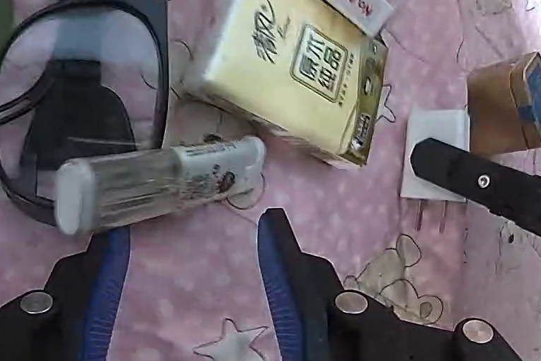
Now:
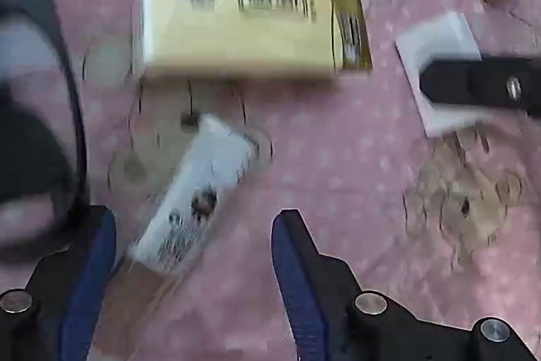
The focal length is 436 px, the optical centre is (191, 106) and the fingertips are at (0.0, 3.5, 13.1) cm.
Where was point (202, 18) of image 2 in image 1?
[260, 68]
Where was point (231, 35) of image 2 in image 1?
[274, 90]
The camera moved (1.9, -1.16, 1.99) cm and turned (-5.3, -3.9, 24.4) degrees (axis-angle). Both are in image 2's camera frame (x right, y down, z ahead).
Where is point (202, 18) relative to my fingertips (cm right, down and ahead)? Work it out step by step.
Same point in image 1: (260, 68)
Lens distortion: small
Without the rotation = (260, 68) rotated by (5.3, 3.9, -24.4) degrees = (260, -5)
Disparity in x = 260 - 202 = 58 px
Pixels from centre = 260 - 191 = 69 px
Depth = (focal length * move right - pixels from centre * move ahead) / disparity = (436 * 1.9 - 69 * 1.99) / 58 = (828.4 - 137.31) / 58 = 691.09 / 58 = 11.9 cm
Right of the camera = (x - centre x) * depth / focal length = (202 - 191) * 11.9 / 436 = 0.3 cm
Down from the camera = (y - centre y) * depth / focal length = (18 - 106) * 11.9 / 436 = -2.4 cm
From the fingertips = (right, down, depth) - fingertips = (0.3, -2.4, 11.9) - (0.0, 3.5, 13.1) = (0.3, -5.9, -1.2) cm
Between the fingers? no
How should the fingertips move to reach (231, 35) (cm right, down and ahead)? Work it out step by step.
Same point in image 1: (274, 90)
Lens distortion: small
Without the rotation = (274, 90) rotated by (5.3, 3.9, -24.4) degrees = (282, 10)
Disparity in x = 282 - 231 = 51 px
Pixels from centre = 282 - 191 = 91 px
Depth = (focal length * move right - pixels from centre * move ahead) / disparity = (436 * 1.9 - 91 * 1.99) / 51 = (828.4 - 181.09) / 51 = 647.31 / 51 = 12.7 cm
Right of the camera = (x - centre x) * depth / focal length = (231 - 191) * 12.7 / 436 = 1.2 cm
Down from the camera = (y - centre y) * depth / focal length = (35 - 106) * 12.7 / 436 = -2.1 cm
From the fingertips = (right, down, depth) - fingertips = (1.2, -2.1, 12.7) - (0.0, 3.5, 13.1) = (1.2, -5.6, -0.4) cm
Between the fingers? no
